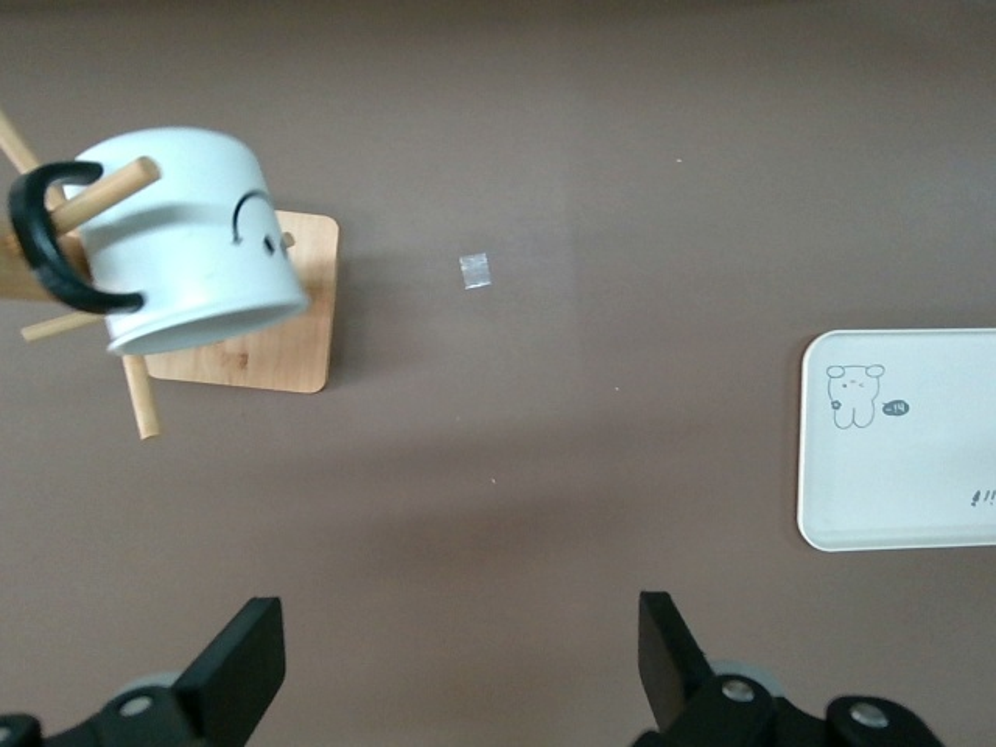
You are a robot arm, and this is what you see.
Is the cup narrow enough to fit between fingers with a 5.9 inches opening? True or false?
True
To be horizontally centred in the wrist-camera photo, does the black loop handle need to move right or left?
right
